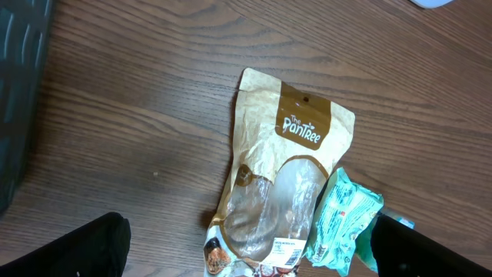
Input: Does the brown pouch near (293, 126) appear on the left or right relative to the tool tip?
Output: right
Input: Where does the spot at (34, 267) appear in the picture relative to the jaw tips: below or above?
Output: below
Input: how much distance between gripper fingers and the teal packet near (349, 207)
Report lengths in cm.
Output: 24.1 cm
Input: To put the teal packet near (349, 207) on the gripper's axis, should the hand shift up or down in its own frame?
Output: down
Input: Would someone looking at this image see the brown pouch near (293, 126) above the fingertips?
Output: yes
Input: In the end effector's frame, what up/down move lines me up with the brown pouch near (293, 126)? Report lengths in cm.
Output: down by 3.2 cm
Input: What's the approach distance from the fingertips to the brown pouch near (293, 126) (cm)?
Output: 17.1 cm
